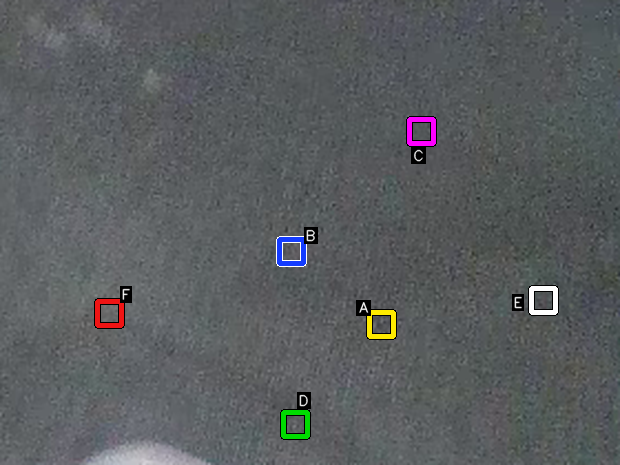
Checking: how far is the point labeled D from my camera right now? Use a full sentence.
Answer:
Relative to the camera, the point labeled D sits at a depth of 7.7 inches.
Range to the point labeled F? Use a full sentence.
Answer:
The z-distance from the camera to the point labeled F is 7.5 inches.
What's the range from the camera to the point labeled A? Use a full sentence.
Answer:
The camera sees the point labeled A at a depth of 7.4 inches.
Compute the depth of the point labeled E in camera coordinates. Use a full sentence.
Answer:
The camera sees the point labeled E at a depth of 7.2 inches.
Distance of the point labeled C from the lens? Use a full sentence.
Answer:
The point labeled C sits 6.9 inches from the camera.
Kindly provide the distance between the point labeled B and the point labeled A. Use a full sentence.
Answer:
The 3D distance between the point labeled B and the point labeled A comes to 0.7 inches.
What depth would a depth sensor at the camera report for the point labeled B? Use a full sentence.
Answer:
The distance between the lens and the point labeled B is 7.2 inches.
